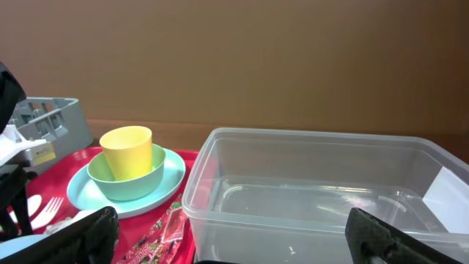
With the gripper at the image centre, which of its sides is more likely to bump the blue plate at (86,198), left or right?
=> left
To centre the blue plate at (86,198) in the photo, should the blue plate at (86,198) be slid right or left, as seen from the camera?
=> right
